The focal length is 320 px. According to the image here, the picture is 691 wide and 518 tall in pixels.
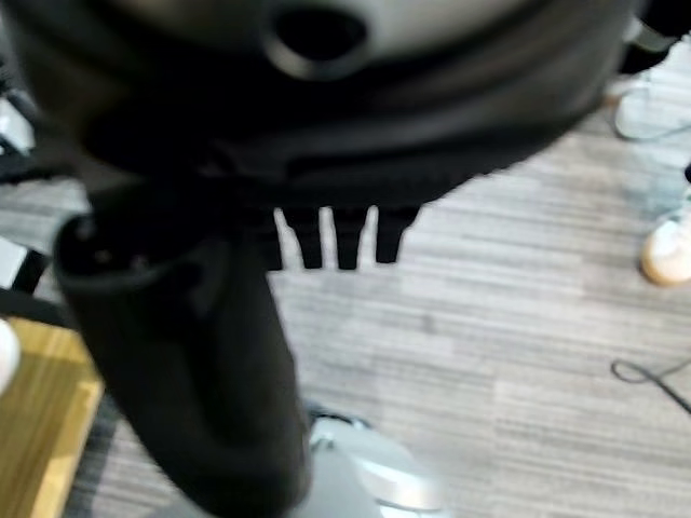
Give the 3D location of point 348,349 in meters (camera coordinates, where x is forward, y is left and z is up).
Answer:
(0.539, -0.005, -0.131)

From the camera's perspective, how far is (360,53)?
0.139 feet

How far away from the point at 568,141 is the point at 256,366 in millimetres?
797

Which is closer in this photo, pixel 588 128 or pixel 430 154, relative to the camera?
pixel 430 154

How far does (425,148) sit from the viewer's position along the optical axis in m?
0.050

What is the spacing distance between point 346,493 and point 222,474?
10.7 centimetres

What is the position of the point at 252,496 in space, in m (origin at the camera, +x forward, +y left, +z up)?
(0.086, 0.024, -0.060)

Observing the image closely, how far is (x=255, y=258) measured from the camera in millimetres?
67

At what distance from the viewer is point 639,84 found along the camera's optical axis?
68.4 centimetres

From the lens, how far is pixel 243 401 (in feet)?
0.224

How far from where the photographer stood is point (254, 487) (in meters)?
0.083

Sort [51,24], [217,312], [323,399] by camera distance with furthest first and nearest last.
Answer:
1. [323,399]
2. [217,312]
3. [51,24]

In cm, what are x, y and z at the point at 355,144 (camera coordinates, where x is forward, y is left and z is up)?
(4.9, -0.2, 1.9)

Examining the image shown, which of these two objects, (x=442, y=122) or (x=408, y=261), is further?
(x=408, y=261)

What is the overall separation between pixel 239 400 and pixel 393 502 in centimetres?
17.8

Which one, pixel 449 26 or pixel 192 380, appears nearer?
pixel 449 26

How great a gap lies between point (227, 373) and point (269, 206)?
0.110 ft

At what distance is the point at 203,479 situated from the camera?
0.075 m

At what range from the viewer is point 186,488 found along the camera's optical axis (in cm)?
7.6

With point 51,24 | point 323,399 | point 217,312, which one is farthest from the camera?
point 323,399

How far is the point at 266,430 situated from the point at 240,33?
74 millimetres

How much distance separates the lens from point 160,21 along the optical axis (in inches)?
1.49
